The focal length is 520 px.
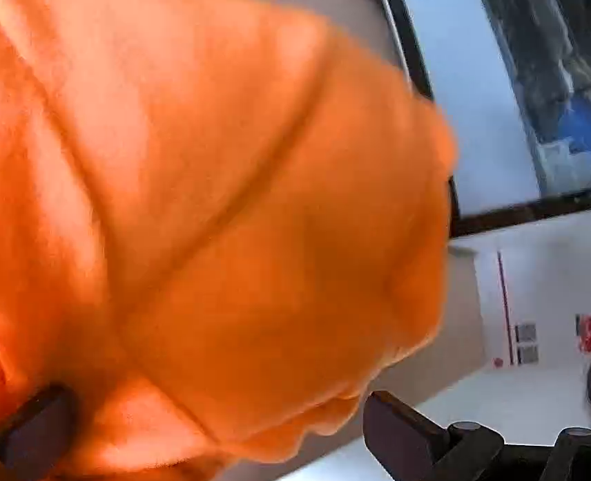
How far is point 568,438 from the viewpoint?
8.9 centimetres

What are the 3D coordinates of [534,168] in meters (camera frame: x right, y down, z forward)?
(0.224, -0.068, 0.448)

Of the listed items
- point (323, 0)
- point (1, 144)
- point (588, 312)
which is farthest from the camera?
point (588, 312)

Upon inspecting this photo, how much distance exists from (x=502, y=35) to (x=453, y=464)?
48.6 centimetres

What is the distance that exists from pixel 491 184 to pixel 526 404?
12.30 inches

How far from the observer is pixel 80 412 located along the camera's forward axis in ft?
0.413

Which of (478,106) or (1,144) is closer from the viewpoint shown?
(1,144)

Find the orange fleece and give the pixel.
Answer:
(78,190)

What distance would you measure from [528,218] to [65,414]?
16.72 inches

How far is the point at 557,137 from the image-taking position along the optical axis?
1.431 ft

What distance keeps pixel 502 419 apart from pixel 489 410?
23 mm

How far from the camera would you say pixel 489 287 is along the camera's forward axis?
2.136 feet

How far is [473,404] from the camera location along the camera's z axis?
0.627 m

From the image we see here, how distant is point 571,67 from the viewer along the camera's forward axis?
429 millimetres

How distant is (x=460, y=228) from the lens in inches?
18.72

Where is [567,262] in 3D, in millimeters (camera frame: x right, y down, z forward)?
(344, 22, 594)

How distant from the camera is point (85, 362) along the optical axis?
0.419ft
